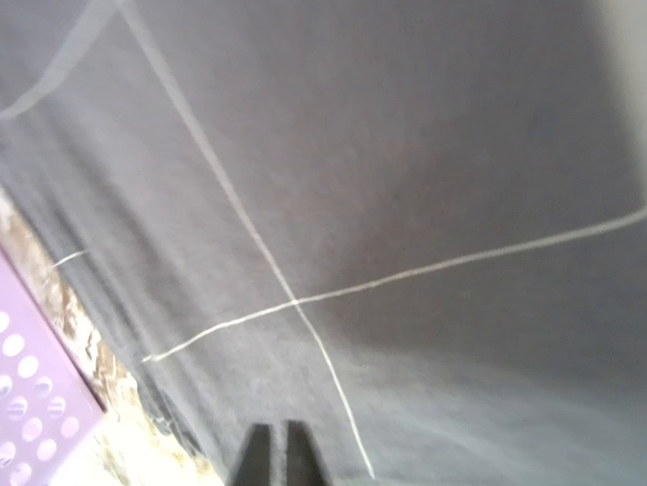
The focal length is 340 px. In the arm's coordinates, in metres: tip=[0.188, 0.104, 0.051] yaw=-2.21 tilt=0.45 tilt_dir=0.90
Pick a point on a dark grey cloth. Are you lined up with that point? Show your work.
Dark grey cloth: at (395, 85)
Where the gripper would land: (324, 355)
Error right in the image ≈ 0.014 m
Error up in the image ≈ 0.085 m
Image right, in the arm's axes = (cos(yaw), sin(yaw)) = (cos(-2.21), sin(-2.21)) = (-0.597, -0.803)
Image up, in the arm's axes = (-sin(yaw), cos(yaw)) = (0.803, -0.597)
Move = error right · image right + error up · image up = 0.014 · (-0.597, -0.803) + 0.085 · (0.803, -0.597) = (0.060, -0.062) m
Target = tip + move = (0.188, 0.104) + (0.060, -0.062) = (0.248, 0.042) m
Length of the move = √(0.060² + (-0.062)²) = 0.086 m
Lined up (within 0.02 m)? 0.086 ≥ 0.02, so no
